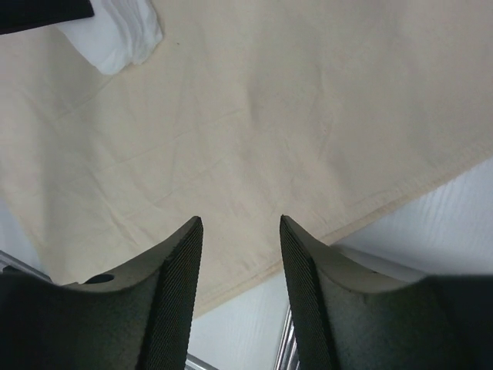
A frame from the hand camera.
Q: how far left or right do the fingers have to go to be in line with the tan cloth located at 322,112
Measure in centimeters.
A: right: 6.3 centimeters
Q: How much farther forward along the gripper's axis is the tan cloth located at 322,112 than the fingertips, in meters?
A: 0.112 meters
